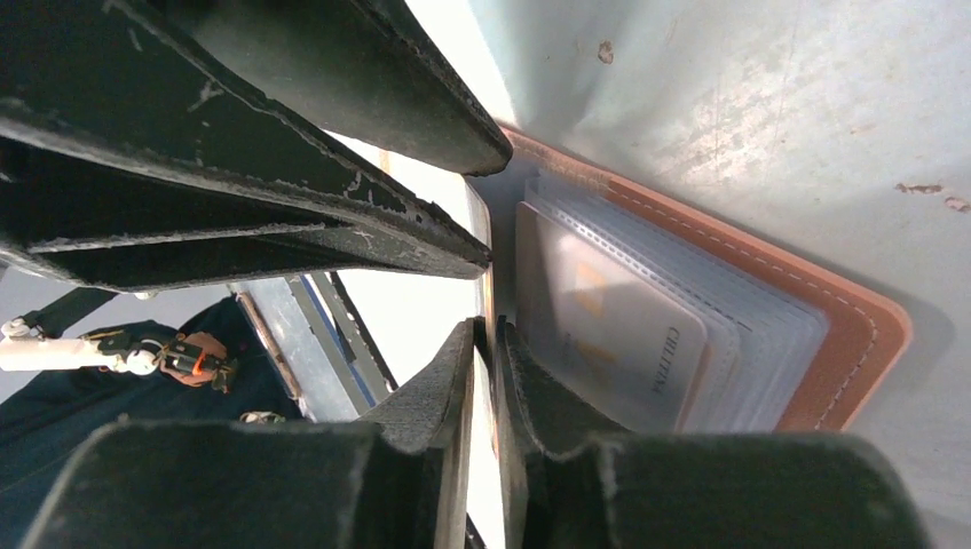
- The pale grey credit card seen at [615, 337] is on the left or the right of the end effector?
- That's right.
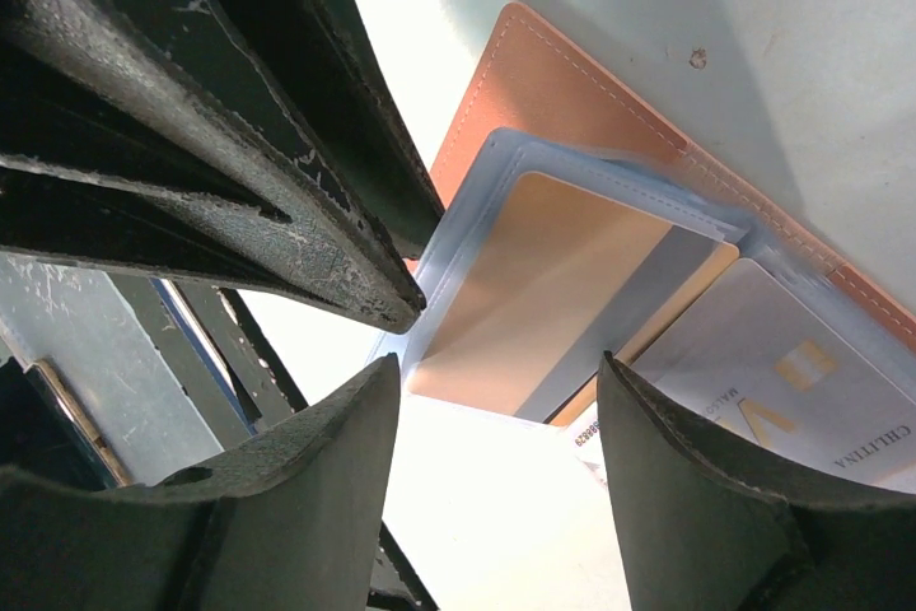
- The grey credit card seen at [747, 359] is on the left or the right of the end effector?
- That's right.
